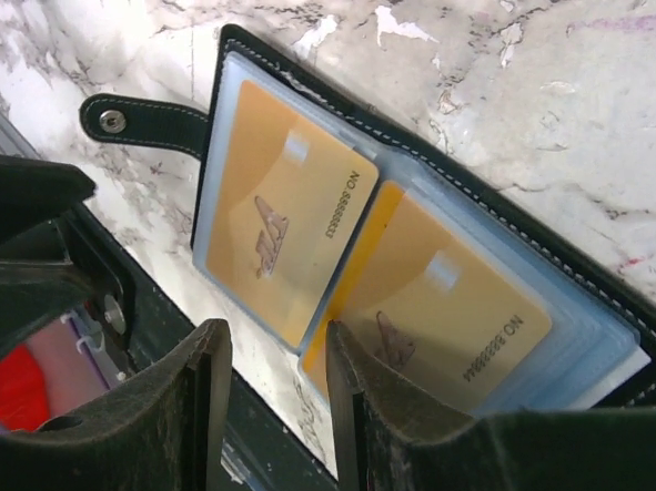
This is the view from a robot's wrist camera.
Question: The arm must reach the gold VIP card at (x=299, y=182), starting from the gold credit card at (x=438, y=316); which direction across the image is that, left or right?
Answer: left

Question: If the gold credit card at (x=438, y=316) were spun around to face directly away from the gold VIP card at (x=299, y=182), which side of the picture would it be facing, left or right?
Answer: right

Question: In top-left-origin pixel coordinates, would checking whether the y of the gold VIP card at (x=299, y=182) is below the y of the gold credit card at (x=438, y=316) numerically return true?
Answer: yes

